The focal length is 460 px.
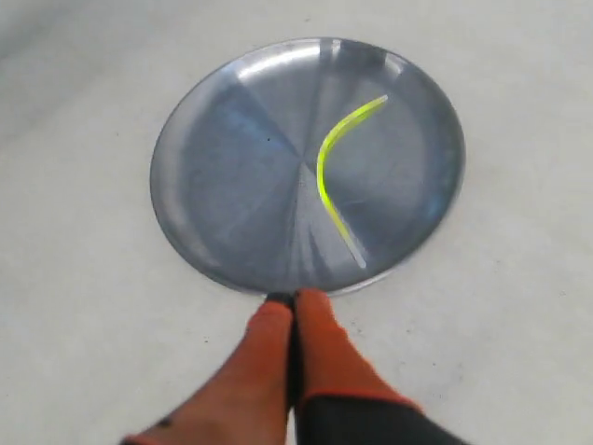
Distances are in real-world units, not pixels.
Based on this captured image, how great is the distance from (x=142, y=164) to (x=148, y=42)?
0.16 meters

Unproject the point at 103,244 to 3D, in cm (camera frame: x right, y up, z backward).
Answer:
(-16.2, -1.9, -38.8)

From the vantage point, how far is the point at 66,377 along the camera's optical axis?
0.34 m

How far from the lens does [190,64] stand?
46.7 centimetres

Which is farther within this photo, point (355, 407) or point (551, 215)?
point (551, 215)

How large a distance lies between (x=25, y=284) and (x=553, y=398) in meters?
0.40

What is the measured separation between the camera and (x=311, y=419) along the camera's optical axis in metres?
0.07

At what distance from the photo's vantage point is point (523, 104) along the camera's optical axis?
1.250ft

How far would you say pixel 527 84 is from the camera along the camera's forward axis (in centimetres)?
38.9

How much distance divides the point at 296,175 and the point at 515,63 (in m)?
0.22

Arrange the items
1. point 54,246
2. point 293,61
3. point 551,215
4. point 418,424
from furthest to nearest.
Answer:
point 293,61, point 54,246, point 551,215, point 418,424

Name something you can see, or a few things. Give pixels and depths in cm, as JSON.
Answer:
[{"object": "plate", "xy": [231, 187], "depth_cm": 39.0}, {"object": "curved stick", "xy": [322, 167], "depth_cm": 38.5}]

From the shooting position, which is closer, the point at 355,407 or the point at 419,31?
the point at 355,407

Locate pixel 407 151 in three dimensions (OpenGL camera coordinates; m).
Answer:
(0.091, 0.058, -0.376)

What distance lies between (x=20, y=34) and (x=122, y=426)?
47.1 cm

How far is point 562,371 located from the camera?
0.953 ft

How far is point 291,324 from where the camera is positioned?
9.7cm

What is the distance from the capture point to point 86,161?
0.43m
